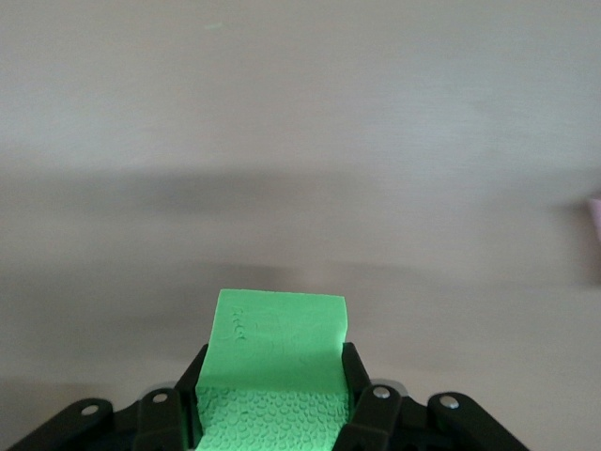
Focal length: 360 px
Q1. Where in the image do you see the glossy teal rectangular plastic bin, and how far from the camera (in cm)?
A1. No glossy teal rectangular plastic bin in view, so I can't say.

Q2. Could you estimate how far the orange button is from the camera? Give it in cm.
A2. I can't see the orange button here.

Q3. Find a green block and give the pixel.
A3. (278, 349)

